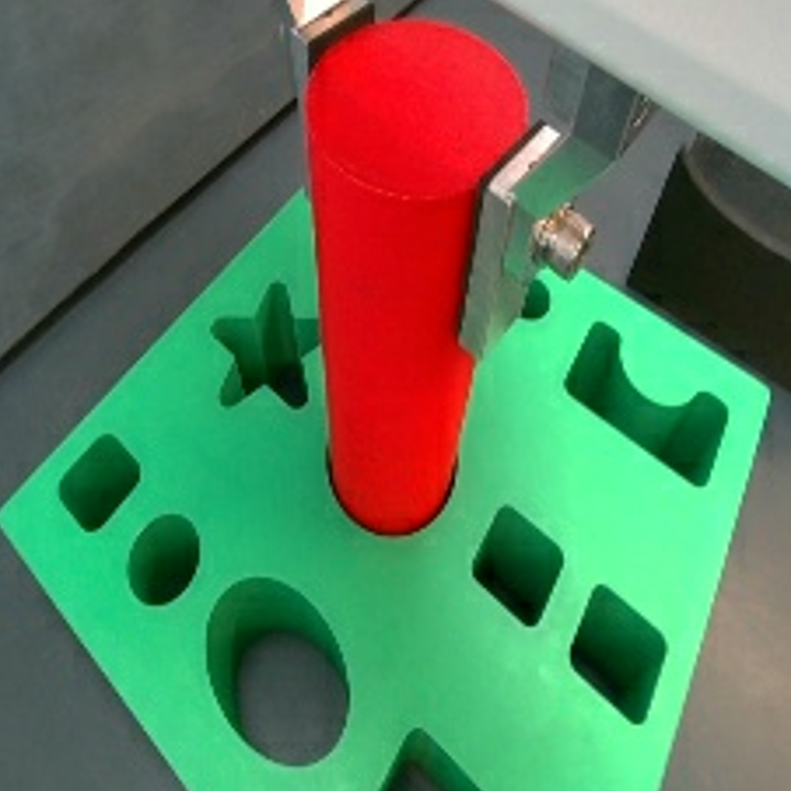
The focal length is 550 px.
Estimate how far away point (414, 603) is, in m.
0.196
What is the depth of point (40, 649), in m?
0.237
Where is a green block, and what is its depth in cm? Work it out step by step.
Pixel: (544, 635)
Edge pixels: (64, 444), (705, 621)
Apparent size = sqrt((705 - 64)**2 + (621 - 444)**2) = 665 px
Physical size ~ 25.2 cm
Distance from the camera = focal length * physical size / apparent size = 550 * 25.2 / 665 = 20.8 cm
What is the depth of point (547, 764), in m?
0.172
